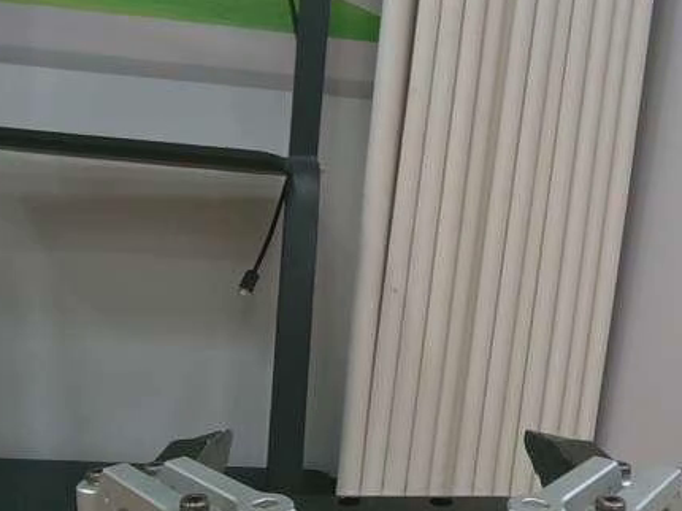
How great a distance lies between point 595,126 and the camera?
0.867 meters

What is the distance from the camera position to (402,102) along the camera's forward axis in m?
0.861

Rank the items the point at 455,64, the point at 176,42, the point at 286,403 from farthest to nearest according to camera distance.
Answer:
the point at 176,42
the point at 455,64
the point at 286,403

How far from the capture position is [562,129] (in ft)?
2.839

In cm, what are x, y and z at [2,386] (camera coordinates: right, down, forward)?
(-55.3, 21.4, 100.3)

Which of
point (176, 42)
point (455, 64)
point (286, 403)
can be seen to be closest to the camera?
point (286, 403)

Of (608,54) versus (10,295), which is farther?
(10,295)

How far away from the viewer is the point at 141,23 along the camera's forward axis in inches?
37.60

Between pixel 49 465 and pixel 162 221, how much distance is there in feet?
1.397

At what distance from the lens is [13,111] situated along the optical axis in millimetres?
959

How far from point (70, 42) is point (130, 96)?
0.114m

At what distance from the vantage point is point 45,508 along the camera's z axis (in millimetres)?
843

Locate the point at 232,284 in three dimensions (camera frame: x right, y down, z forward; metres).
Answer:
(-0.176, 0.049, 1.011)

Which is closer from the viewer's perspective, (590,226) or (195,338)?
(590,226)

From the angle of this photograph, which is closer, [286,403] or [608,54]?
[286,403]

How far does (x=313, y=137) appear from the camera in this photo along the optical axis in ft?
2.866

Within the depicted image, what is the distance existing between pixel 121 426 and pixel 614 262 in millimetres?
822

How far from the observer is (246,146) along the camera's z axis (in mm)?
988

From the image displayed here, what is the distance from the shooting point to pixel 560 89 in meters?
0.859

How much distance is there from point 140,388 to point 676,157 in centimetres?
87.6

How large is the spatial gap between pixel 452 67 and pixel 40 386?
2.656ft

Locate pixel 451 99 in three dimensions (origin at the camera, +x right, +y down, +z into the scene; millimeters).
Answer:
(149, -210, 853)
